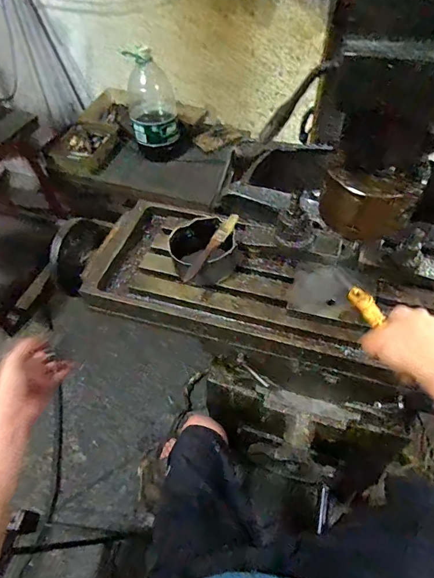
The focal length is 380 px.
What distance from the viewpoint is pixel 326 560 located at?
0.543m

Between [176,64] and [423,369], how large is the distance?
173.6cm

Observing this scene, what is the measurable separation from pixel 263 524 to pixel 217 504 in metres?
0.082

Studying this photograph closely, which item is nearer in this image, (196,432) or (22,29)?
(196,432)

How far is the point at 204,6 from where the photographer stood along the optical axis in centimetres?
153.4

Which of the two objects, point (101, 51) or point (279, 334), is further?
point (101, 51)

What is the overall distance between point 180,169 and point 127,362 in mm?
793

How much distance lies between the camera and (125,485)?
1.247 metres

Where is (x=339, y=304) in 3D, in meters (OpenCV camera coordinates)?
(0.185, 0.025, 0.574)

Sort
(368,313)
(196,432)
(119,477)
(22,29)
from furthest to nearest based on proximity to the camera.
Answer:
(22,29), (119,477), (196,432), (368,313)

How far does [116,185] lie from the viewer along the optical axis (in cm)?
162.6

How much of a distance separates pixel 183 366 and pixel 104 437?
0.373 metres

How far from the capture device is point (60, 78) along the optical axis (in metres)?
1.948

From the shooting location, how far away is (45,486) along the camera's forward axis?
4.306 feet

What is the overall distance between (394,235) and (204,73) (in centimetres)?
144.4

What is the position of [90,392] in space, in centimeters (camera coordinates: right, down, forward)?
(-47.1, 38.9, 143.0)

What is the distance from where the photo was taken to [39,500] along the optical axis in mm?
1289

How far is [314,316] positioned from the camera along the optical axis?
22.81 inches

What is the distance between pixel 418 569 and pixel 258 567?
0.737ft

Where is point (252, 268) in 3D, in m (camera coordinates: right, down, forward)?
(0.063, -0.033, 0.666)

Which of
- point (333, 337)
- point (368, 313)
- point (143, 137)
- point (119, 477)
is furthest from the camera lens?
point (143, 137)

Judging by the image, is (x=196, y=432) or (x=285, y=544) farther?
(x=196, y=432)

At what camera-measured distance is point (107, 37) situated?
71.77 inches
